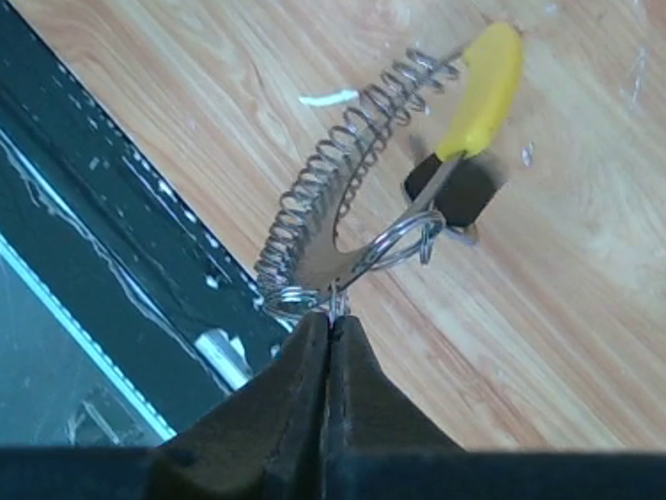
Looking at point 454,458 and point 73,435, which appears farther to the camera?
point 73,435

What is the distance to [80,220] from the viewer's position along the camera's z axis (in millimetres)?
448

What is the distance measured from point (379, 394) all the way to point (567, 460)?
0.07 m

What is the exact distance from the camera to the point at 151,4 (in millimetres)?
400

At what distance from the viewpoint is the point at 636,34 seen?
328mm

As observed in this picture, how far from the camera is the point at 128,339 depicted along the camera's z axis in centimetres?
45.9

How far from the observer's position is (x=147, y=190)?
431mm

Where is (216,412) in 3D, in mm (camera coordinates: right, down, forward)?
(-15, 22, 93)

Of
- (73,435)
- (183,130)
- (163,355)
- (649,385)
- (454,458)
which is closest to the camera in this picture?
(454,458)

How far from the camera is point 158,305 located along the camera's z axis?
44.8 centimetres

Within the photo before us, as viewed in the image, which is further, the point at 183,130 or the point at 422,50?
the point at 183,130

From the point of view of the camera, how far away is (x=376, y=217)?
0.39 metres

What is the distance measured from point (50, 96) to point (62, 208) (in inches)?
2.78

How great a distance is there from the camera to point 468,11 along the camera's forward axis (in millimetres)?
349

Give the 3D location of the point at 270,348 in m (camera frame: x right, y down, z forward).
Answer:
(-0.039, 0.061, 0.433)

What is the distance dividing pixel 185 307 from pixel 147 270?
0.03m

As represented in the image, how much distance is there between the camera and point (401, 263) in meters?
0.39

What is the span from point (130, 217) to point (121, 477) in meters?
0.42

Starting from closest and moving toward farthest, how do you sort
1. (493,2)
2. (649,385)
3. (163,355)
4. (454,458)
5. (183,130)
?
(454,458) → (493,2) → (649,385) → (183,130) → (163,355)

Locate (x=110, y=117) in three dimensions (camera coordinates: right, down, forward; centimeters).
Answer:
(-13.6, -8.1, 42.6)

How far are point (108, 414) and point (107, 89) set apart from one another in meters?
0.22

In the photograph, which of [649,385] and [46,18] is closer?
[649,385]

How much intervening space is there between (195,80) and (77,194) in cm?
11.2
